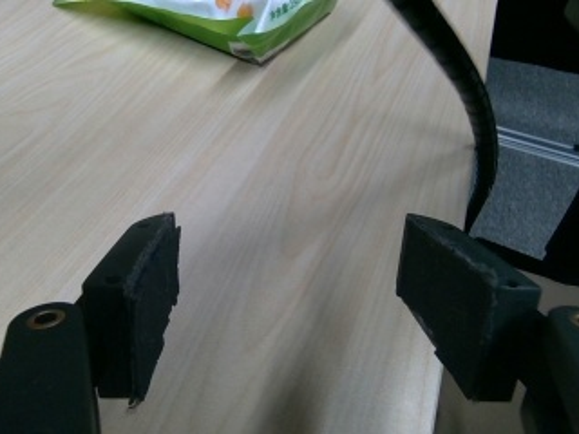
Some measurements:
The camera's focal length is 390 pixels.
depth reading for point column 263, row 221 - 184 mm
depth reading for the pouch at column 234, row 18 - 242 mm
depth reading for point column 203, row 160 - 205 mm
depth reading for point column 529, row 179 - 1064 mm
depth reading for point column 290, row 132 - 224 mm
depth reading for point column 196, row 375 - 139 mm
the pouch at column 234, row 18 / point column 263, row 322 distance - 189 mm
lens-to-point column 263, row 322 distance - 154 mm
